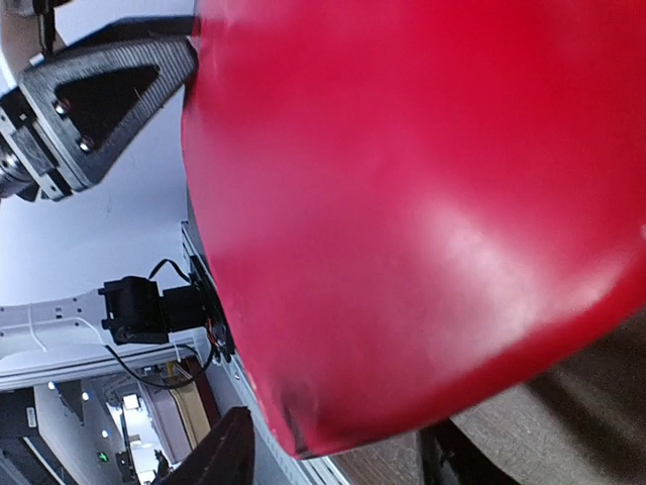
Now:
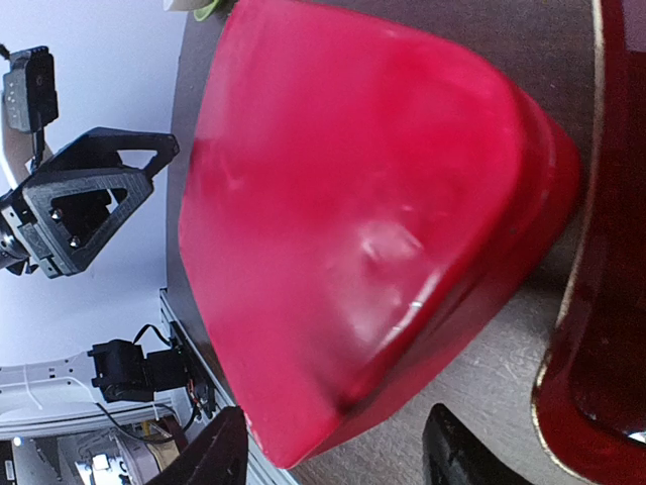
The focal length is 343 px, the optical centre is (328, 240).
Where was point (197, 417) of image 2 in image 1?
[216, 359]
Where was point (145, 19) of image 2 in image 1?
out of view
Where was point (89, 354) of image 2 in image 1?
[100, 292]
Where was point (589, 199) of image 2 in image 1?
out of view
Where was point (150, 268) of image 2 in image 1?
[170, 198]
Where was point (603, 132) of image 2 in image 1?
out of view
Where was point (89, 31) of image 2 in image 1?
out of view
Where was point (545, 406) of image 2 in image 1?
out of view
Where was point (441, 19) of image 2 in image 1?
out of view
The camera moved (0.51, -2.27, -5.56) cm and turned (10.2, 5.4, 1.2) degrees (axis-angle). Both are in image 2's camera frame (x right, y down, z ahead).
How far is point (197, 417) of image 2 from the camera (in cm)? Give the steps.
Match in image 1: (216, 359)
Lens distortion: too large to triangulate
Depth by eye ≈ 48.4 cm
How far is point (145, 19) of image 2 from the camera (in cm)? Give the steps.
Match in image 1: out of view, so can't triangulate
Depth by eye ≈ 48.6 cm
